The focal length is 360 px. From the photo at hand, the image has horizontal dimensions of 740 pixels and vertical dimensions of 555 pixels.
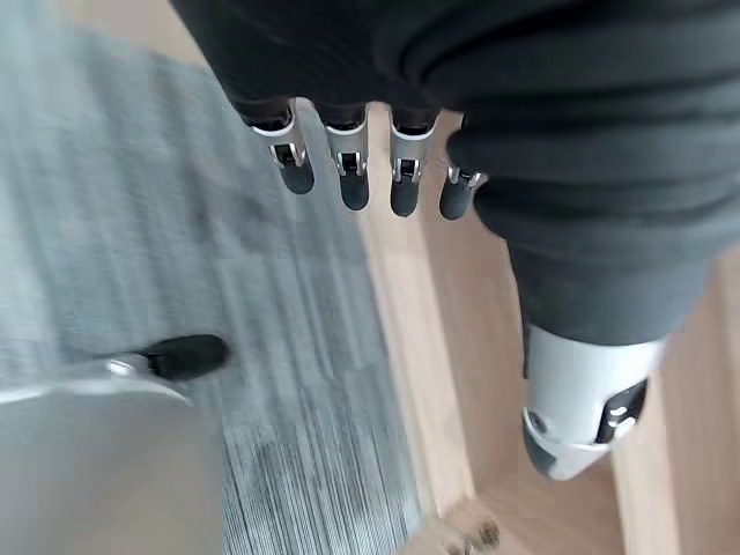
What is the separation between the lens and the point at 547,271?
64 millimetres

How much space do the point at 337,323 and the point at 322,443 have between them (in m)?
0.228

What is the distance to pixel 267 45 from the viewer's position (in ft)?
0.206

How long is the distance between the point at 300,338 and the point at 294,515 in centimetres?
31.7

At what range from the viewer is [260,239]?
2.068 feet

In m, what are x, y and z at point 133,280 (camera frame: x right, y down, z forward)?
(-0.360, -0.025, 0.534)

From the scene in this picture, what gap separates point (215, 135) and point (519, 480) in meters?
0.837

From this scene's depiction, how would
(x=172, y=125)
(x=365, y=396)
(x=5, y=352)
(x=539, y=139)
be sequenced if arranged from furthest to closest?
(x=365, y=396), (x=172, y=125), (x=5, y=352), (x=539, y=139)

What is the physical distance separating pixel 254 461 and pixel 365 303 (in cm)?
34.6

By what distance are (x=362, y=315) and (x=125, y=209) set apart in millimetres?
429

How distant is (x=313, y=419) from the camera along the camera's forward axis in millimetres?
674

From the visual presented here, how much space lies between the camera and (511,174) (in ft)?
0.198

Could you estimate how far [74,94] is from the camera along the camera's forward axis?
0.503m

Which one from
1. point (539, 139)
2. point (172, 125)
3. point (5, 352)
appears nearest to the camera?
point (539, 139)

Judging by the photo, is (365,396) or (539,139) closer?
(539,139)

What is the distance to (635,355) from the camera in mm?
64

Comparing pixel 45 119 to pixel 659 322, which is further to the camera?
pixel 45 119

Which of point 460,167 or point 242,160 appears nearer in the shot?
point 460,167

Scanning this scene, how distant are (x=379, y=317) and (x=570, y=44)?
0.660m

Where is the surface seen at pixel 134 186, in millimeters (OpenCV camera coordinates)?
(-361, -164, 538)

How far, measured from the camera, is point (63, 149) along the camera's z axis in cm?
49.5

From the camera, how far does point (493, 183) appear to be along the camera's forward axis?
0.213ft

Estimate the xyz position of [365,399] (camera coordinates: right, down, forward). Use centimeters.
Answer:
(-2.4, 21.0, 73.7)
